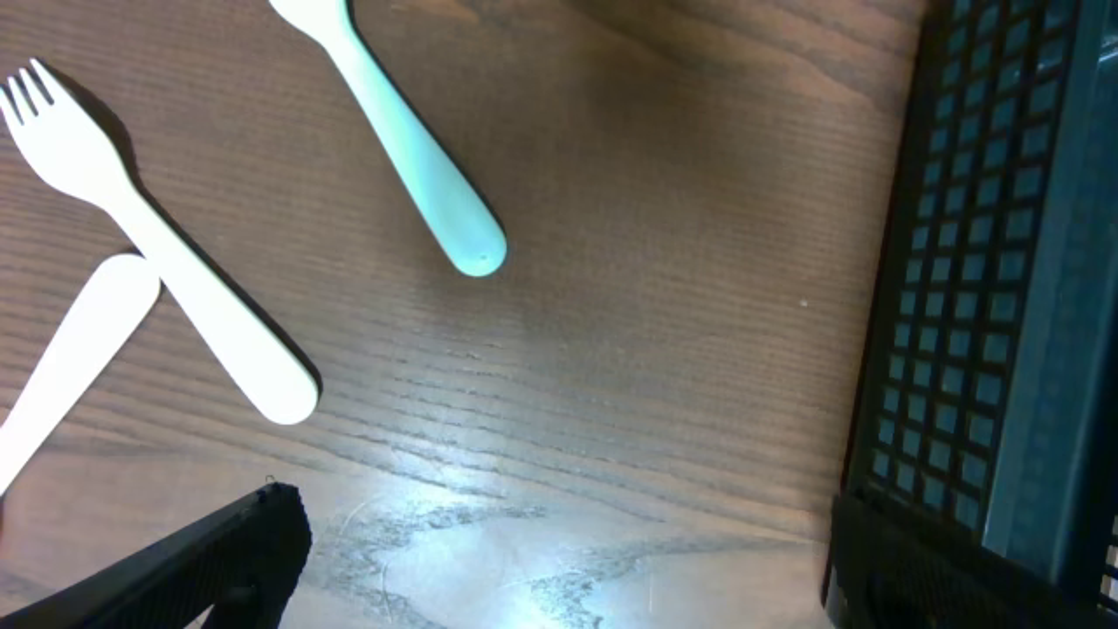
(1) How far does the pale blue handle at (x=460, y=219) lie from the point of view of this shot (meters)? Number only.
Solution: 0.214
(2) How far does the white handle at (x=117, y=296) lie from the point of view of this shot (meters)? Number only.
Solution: 0.207
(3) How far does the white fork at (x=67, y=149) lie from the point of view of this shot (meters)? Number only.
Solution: 0.199
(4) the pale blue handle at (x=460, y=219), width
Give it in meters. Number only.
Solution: 0.018
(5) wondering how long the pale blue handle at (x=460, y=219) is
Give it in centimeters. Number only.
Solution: 10.2
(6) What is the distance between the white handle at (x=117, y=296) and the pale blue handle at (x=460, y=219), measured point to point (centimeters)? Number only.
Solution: 12.9
